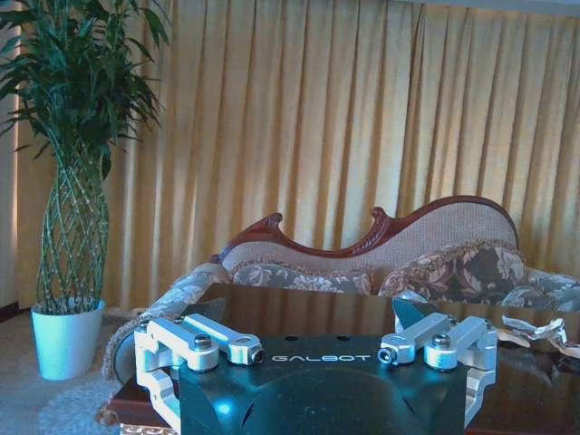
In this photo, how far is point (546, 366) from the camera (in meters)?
0.516

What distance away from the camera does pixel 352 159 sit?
2.478m

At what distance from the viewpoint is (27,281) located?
249.9cm

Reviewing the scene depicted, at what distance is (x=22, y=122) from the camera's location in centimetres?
233.6

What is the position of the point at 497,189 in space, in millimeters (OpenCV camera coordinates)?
(1482, -227, 2541)

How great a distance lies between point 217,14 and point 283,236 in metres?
1.589

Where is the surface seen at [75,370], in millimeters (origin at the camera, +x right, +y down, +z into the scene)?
(-1097, 758, 1804)

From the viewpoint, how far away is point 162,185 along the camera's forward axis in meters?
2.467

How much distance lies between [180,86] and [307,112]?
2.887 feet

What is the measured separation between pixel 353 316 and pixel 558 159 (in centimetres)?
266.6

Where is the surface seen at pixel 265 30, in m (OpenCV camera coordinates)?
(-0.170, -1.292, 2.400)

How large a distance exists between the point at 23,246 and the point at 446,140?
10.025ft

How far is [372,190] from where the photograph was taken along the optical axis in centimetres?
249.8

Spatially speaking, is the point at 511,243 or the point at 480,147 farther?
the point at 480,147

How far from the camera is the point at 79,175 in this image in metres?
1.771

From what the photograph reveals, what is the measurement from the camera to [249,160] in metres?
2.470

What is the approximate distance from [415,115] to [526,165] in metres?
0.885

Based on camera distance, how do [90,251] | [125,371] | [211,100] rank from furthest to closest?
[211,100], [90,251], [125,371]

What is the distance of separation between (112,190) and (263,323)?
2.242 metres

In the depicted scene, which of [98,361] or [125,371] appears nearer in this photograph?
[125,371]

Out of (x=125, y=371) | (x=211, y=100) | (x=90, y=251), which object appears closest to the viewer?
(x=125, y=371)

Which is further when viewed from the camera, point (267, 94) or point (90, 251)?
point (267, 94)

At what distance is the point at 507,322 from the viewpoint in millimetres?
610
